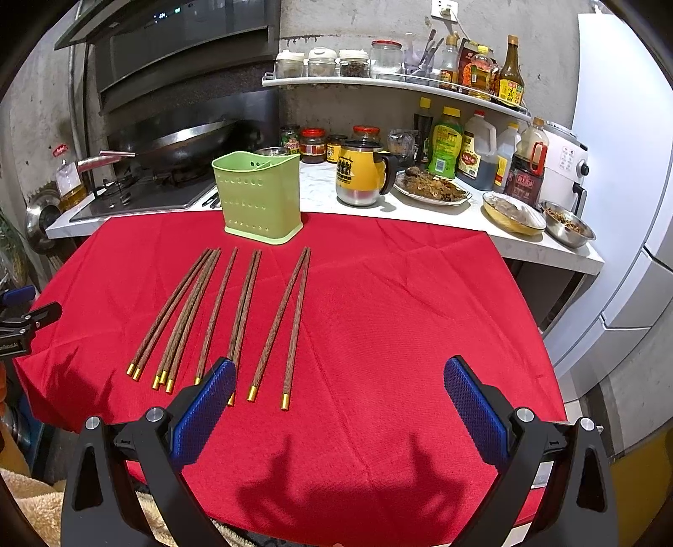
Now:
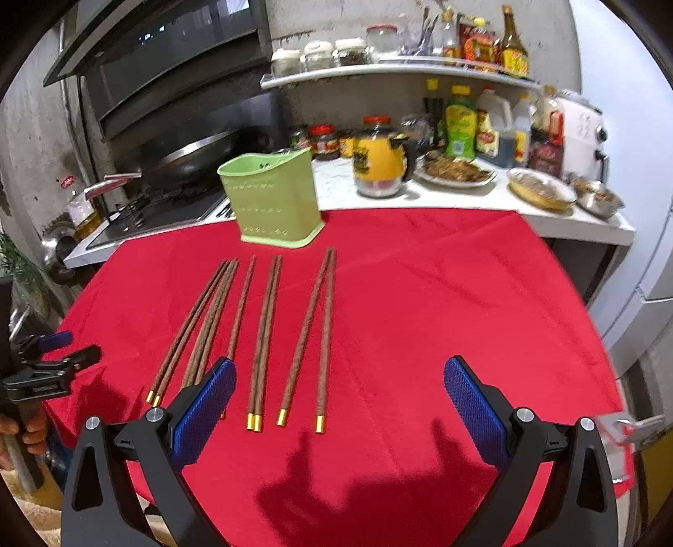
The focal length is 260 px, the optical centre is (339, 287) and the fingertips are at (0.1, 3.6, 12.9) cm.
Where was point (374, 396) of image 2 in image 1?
[335, 383]
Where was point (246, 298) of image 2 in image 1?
[226, 286]
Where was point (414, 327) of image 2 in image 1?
[375, 328]
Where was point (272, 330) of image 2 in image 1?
[248, 317]
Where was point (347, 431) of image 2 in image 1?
[308, 409]
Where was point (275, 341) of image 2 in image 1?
[250, 326]
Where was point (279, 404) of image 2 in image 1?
[250, 382]
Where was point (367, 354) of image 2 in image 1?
[331, 345]
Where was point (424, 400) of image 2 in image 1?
[378, 391]
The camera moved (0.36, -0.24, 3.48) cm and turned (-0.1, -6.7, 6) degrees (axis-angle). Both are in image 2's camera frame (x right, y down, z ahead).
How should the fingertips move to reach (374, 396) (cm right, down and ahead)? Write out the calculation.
Match in image 1: (335, 383)
Lens distortion: too large to triangulate
Depth: about 21.0 cm
Right of the camera: about 3.1 cm
Down from the camera: about 9.5 cm
From the fingertips = (right, down, depth) - fingertips = (3.1, 9.5, 21.0) - (0.1, 3.6, 12.9) = (3.0, 5.9, 8.1) cm
Is that point where the fingertips would close? no
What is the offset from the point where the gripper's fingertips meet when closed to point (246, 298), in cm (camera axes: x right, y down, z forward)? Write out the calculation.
Match in image 1: (226, 286)
Lens distortion: too large to triangulate
Depth: about 32.0 cm
Right of the camera: about -12.0 cm
Down from the camera: about 1.4 cm
From the fingertips = (right, down, depth) - fingertips = (-12.0, 1.4, 32.0) - (0.1, 3.6, 12.9) = (-12.1, -2.2, 19.1) cm
Is that point where the fingertips would close? no
